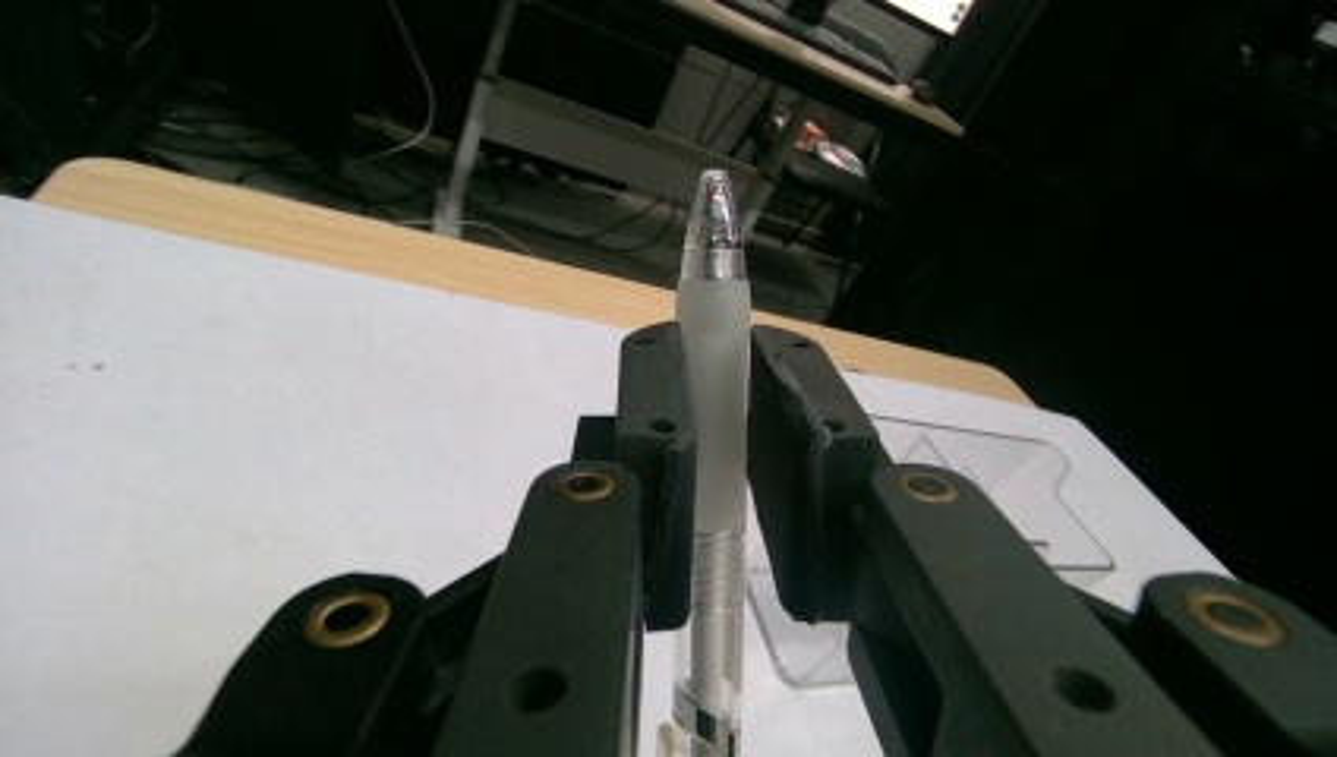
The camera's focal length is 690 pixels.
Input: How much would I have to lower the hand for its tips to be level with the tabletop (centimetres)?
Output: The drop is 16.3 cm.
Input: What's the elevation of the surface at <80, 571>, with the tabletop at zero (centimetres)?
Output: Its height is 0.0 cm.
